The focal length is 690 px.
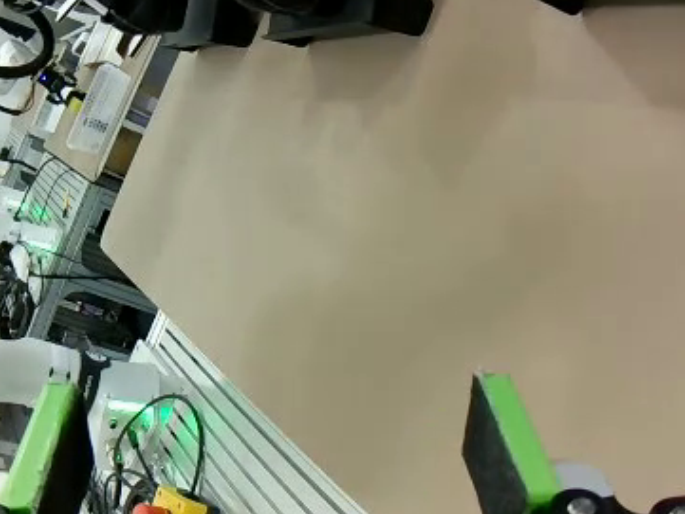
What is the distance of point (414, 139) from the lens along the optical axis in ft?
1.973

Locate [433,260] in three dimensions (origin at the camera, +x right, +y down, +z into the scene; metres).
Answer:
(0.071, 0.003, 0.534)

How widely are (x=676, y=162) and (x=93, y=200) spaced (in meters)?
1.711

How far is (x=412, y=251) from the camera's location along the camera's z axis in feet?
1.829

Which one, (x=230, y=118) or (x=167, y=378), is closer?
(x=230, y=118)

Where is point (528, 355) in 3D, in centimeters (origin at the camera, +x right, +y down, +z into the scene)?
(12.2, 6.5, 43.7)

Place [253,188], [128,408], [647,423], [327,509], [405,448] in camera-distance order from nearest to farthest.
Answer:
1. [647,423]
2. [405,448]
3. [327,509]
4. [253,188]
5. [128,408]

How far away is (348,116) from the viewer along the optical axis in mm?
699

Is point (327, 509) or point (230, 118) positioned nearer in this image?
point (327, 509)

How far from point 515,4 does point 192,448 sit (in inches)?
29.92

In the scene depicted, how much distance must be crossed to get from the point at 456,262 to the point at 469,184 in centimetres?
6.3

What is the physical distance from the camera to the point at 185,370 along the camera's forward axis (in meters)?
1.093

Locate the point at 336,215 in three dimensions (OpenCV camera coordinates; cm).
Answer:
(-0.5, -4.0, 65.7)

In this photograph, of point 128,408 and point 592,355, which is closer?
point 592,355

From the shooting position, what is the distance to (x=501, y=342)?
457 mm

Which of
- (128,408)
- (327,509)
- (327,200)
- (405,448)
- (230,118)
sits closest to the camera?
(405,448)

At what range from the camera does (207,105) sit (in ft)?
3.336

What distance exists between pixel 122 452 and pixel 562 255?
86.2 cm

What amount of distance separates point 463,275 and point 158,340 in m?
0.829

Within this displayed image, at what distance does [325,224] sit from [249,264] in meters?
0.130

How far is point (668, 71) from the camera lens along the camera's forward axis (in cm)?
41.1

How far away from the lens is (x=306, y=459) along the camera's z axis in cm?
78.9

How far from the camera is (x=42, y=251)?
200.3cm
